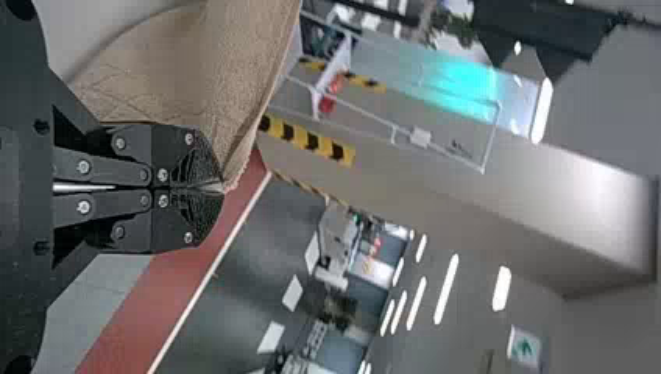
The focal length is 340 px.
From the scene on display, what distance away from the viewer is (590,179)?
2.19 meters

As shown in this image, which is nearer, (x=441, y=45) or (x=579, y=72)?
(x=579, y=72)

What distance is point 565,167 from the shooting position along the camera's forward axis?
2230 millimetres

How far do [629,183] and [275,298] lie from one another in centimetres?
485.5

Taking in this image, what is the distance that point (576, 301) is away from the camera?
250.4 cm

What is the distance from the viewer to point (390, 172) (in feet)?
7.26

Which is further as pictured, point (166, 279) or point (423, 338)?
point (423, 338)

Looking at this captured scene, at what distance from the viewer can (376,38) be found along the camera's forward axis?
8.972ft

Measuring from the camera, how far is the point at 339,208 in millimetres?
7245

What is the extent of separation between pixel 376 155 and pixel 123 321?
74.57 inches

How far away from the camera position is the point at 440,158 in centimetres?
221.1

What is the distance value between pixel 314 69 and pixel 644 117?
4.25m

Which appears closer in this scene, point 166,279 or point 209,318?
point 166,279

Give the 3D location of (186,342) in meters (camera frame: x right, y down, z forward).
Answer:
(-1.313, 1.377, 2.955)

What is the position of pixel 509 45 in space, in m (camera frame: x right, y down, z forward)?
(1.036, -0.835, 2.007)

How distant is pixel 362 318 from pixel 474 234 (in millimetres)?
12181

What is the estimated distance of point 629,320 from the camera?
1.98m

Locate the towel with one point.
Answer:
(211,86)
